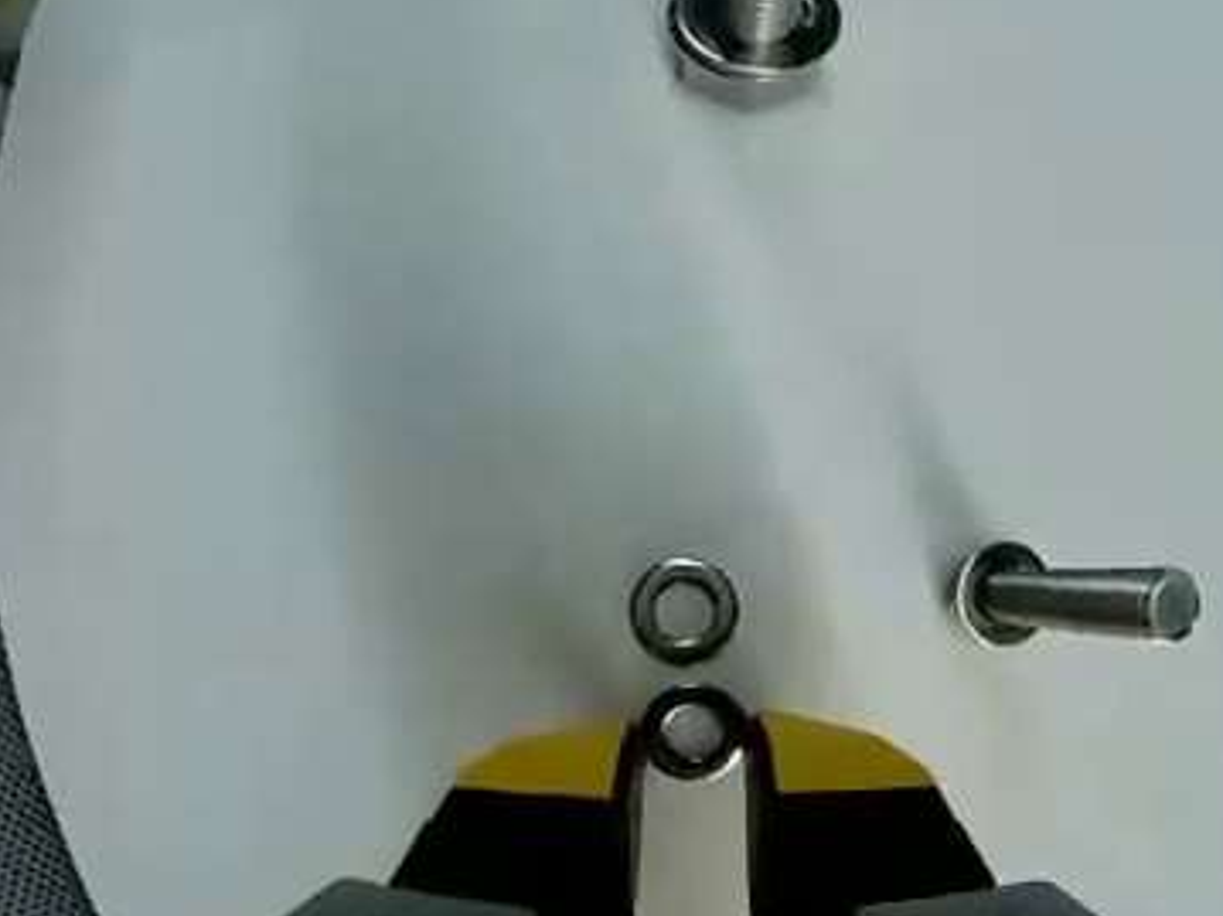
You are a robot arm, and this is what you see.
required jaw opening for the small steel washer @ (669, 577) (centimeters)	2
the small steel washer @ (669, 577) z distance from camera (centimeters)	13
